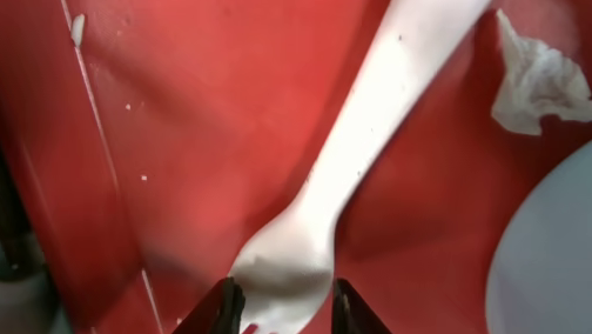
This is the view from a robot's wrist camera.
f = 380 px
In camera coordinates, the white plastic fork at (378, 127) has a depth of 9.3 cm.
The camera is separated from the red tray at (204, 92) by 9.1 cm.
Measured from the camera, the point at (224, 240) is 10.5 cm away.
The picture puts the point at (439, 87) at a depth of 9.4 cm.
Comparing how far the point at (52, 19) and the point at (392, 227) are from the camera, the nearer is the point at (52, 19).
